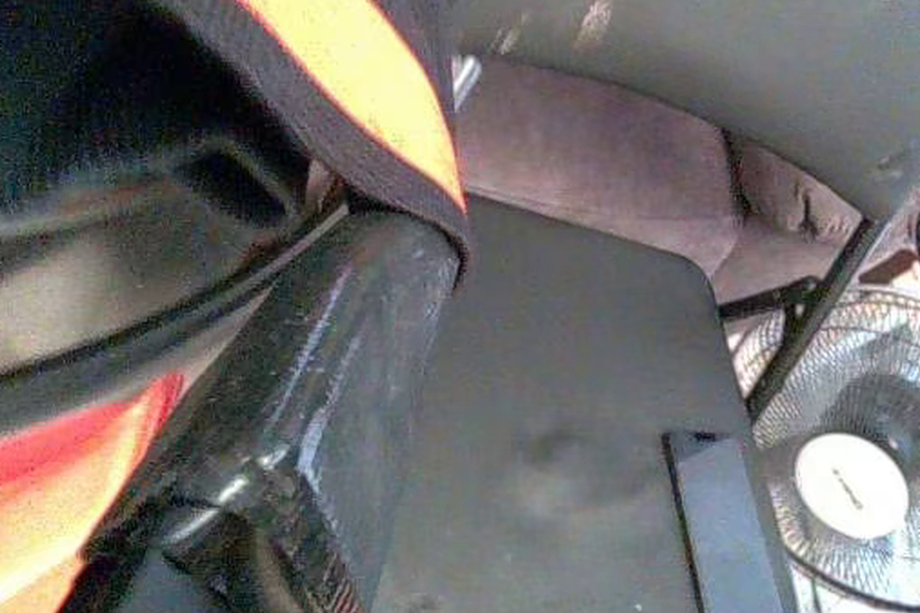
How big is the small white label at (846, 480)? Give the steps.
True size ≈ 13.0 cm
Opposite edges: (808, 442), (896, 529)
Apparent size = sqrt((896 - 808)^2 + (529 - 442)^2) = 124 px
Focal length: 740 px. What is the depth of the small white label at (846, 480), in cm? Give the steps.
Depth = focal length * true size / apparent size = 740 * 13.0 / 124 = 77.6 cm
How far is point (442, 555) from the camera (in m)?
0.461
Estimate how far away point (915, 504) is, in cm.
78.6
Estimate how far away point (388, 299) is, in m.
0.075
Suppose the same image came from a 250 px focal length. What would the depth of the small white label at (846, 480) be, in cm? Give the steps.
Depth = focal length * true size / apparent size = 250 * 13.0 / 124 = 26.2 cm
